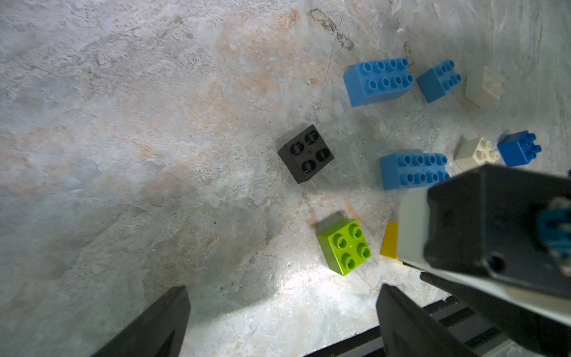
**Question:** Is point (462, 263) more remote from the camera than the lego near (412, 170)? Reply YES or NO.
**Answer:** NO

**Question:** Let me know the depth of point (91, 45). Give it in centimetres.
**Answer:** about 13.9cm

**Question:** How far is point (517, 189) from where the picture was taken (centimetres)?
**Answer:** about 7.0cm

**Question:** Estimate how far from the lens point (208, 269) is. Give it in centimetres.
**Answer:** about 14.5cm

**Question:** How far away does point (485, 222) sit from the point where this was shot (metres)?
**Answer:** about 0.066m

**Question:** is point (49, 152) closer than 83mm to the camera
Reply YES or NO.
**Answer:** NO

